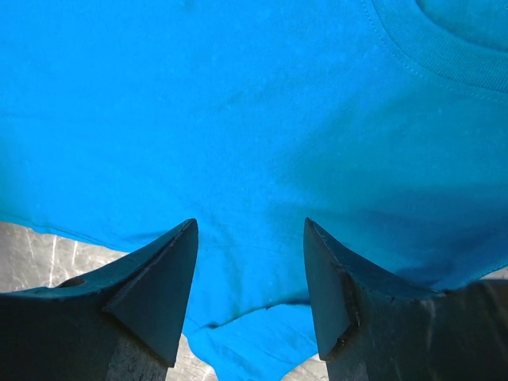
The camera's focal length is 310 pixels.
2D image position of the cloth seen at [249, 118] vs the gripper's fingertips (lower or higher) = higher
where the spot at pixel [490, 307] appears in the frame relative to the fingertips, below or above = below
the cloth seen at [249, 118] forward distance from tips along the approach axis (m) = 0.073
